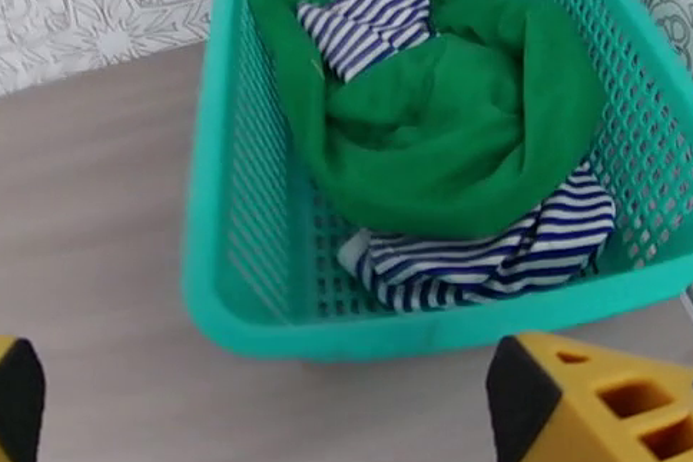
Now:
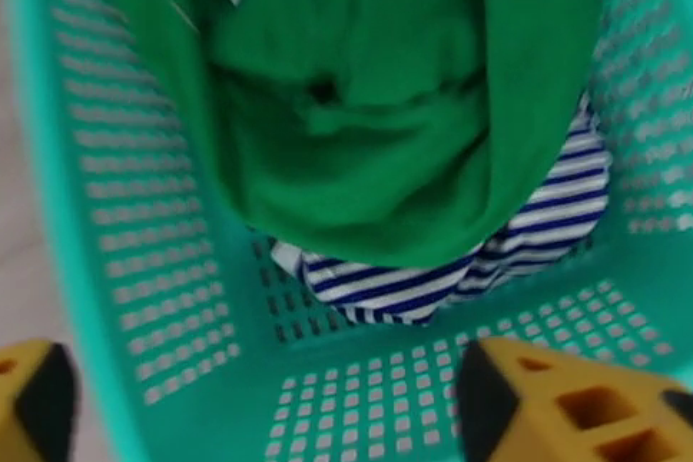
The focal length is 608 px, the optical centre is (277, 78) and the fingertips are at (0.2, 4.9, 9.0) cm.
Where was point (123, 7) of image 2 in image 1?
[277, 67]
